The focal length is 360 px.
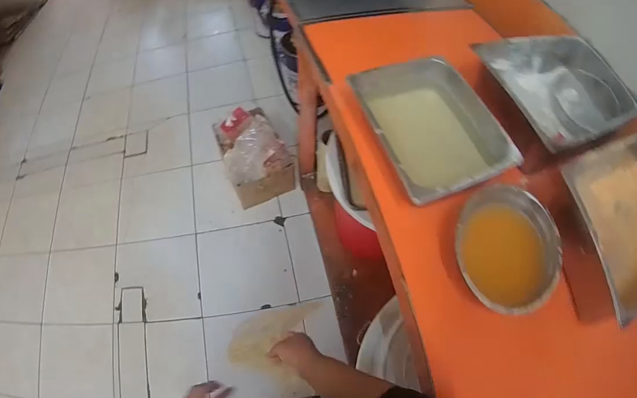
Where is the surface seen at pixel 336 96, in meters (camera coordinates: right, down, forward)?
(0.049, -0.238, 0.824)

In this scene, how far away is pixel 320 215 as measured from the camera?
152.3 cm

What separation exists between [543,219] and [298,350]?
496 millimetres

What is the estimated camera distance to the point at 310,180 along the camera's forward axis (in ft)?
5.258

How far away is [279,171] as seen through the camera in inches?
59.69

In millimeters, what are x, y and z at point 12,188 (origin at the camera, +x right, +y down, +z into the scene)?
(-1815, 1, 1558)

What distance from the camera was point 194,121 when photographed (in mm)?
1862

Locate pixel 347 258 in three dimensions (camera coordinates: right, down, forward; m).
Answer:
(0.119, 0.229, 1.373)

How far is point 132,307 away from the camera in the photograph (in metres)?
1.294

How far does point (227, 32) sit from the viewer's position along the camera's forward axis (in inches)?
92.35

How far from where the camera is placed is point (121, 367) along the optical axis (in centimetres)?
116.8

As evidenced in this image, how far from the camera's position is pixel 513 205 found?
0.563 metres

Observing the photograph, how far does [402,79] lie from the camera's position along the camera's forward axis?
0.734 m

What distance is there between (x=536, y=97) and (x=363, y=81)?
0.501 meters

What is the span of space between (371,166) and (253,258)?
35.52 inches

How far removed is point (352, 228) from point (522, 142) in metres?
0.819
